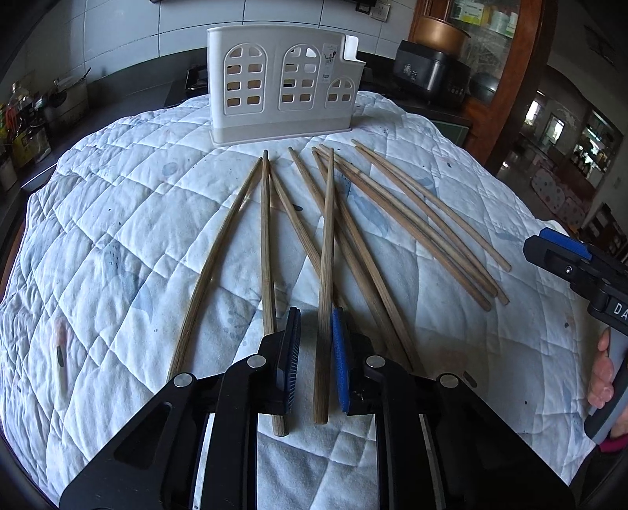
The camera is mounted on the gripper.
Q: I'm checking: the surface at x=265, y=371 further than 1.8 inches from the camera?
A: yes
Q: Compare the surface at x=234, y=244 with the surface at x=380, y=51: which one is closer to the camera?
A: the surface at x=234, y=244
Q: Compared with the surface at x=513, y=332, is the surface at x=325, y=179 closer to the camera?
A: no
Q: the surface at x=211, y=285 further from lens than the surface at x=480, y=188
A: no
Q: Please give distance of the surface at x=265, y=371 from the surface at x=513, y=332.
A: about 7.6 inches
Q: If you measured straight from the surface at x=325, y=179 to the surface at x=380, y=51 with a ruler, what would you get?
A: about 47.1 inches
